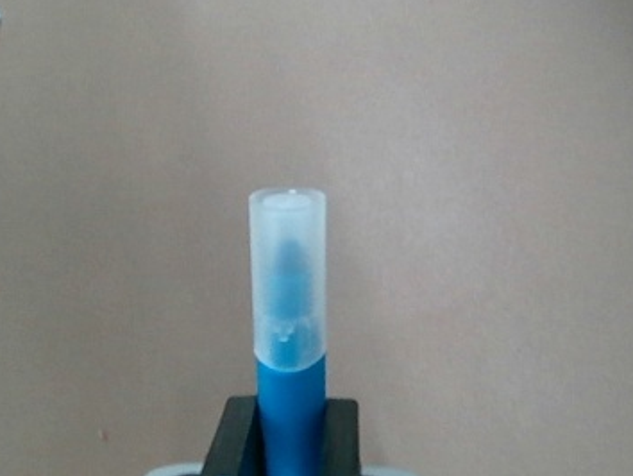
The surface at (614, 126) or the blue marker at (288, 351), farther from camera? The surface at (614, 126).
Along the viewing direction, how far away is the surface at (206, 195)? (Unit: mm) 373mm.
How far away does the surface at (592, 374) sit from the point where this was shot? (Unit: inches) 11.6in.
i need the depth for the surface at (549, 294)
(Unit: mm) 312mm.
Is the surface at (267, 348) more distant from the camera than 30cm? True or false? False.
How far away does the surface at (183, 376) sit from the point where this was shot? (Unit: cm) 33.4cm.
